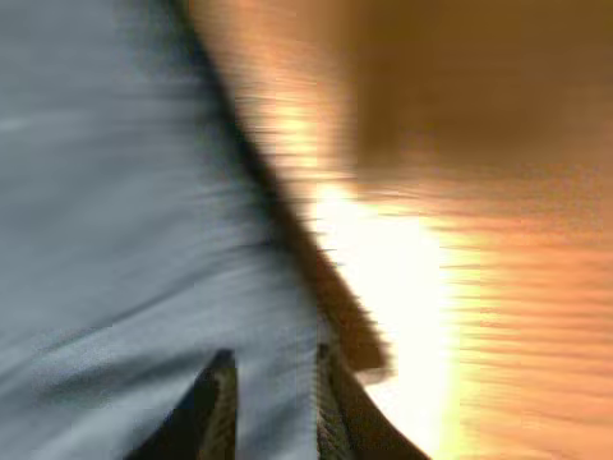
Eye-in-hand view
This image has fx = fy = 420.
**How far off is point (416, 368) from whoever took this picture?
(A) 26.5 cm
(B) 13.8 cm
(C) 50.9 cm**
B

**How far off is point (64, 155) from whoever took this picture?
(A) 3.0 cm
(B) 24.7 cm
(C) 12.2 cm
(D) 6.0 cm**
C

**How far off is point (528, 256) from whoever took this picture?
(A) 11.5 cm
(B) 6.5 cm**
A

**How far off is point (276, 21) from whoever took this picture?
(A) 9.8 cm
(B) 32.1 cm
(C) 17.7 cm
(D) 58.1 cm**
A

**How far off is point (561, 316) from whoever took this picture?
(A) 6.2 cm
(B) 12.2 cm**
B

**How far off is point (293, 330) from whoever took this picture?
(A) 13.8 cm
(B) 22.6 cm
(C) 37.1 cm
(D) 61.0 cm**
A

**Where along the depth axis is point (401, 91), counting from the camera?
(A) 10.1 cm
(B) 20.2 cm**
A

